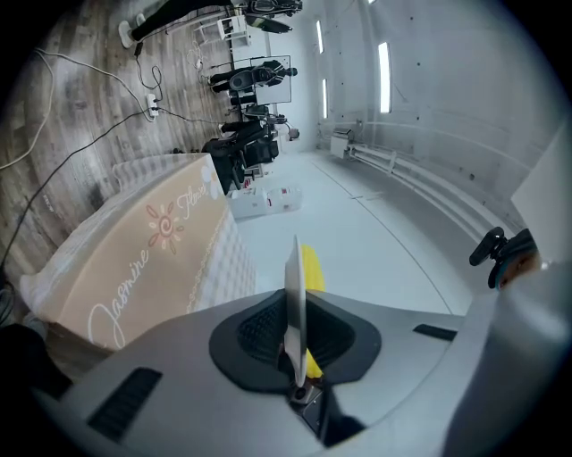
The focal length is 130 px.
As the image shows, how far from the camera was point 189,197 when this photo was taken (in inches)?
12.68

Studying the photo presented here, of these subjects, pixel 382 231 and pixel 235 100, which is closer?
pixel 382 231

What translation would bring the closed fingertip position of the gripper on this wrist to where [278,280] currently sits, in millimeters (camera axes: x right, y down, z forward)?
(-61, 357, 769)

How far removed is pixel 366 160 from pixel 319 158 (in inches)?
47.43

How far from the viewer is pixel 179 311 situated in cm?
18.4

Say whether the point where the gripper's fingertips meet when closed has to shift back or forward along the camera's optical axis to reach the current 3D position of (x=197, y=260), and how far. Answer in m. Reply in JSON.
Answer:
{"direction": "forward", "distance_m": 0.194}

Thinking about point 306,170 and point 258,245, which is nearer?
point 258,245

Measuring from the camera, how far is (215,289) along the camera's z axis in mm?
338

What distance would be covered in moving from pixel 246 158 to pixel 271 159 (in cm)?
36.9

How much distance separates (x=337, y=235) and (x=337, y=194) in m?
0.674

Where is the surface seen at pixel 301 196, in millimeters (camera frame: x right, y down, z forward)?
(167, -266, 1436)

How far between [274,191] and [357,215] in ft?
2.961

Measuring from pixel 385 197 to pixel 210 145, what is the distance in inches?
77.28

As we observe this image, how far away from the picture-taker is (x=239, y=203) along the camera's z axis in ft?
4.480

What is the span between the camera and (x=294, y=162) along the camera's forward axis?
8.513 feet

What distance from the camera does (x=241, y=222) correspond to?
4.551 ft

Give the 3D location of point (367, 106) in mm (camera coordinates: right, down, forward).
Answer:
(1247, -1759, 1489)

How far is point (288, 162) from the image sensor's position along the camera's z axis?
8.502ft

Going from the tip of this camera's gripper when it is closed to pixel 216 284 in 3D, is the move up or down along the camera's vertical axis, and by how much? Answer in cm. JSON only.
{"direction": "down", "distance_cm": 13.4}

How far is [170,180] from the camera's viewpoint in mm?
247

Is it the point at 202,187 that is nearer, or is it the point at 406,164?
the point at 202,187

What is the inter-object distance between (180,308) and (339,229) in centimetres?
119.1

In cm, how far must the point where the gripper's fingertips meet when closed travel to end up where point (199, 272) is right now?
29.8

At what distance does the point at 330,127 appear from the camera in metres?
2.381

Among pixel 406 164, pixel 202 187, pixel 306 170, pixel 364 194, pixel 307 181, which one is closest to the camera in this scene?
pixel 202 187

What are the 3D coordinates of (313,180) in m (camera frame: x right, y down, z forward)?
(0.396, -0.595, 1.903)

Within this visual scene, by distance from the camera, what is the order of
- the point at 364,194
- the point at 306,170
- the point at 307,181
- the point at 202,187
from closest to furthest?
the point at 202,187
the point at 364,194
the point at 307,181
the point at 306,170
